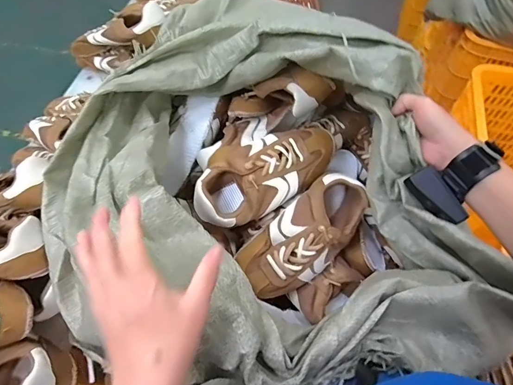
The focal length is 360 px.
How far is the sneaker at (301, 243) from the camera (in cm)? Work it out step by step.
Opposite edges: (252, 288), (364, 186)
Actual size across the view ≈ 20.4 cm
Size in pixels = sqrt((364 - 252)^2 + (288 - 186)^2) = 151 px
Depth = focal length * actual size / size in pixels = 360 * 20.4 / 151 = 48.6 cm
